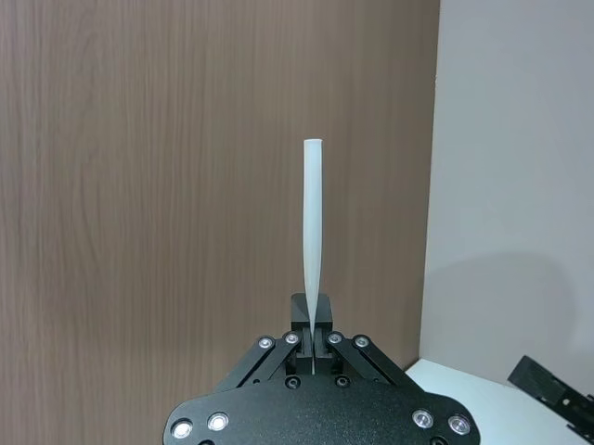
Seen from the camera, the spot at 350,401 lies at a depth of 11.0cm.
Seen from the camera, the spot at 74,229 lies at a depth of 26.0cm.
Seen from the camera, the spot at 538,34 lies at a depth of 61.5cm.
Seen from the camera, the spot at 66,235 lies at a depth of 25.6cm.
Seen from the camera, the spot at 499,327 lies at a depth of 69.9cm.
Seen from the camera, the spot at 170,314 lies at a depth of 32.5cm.
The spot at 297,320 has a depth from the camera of 16.2cm.
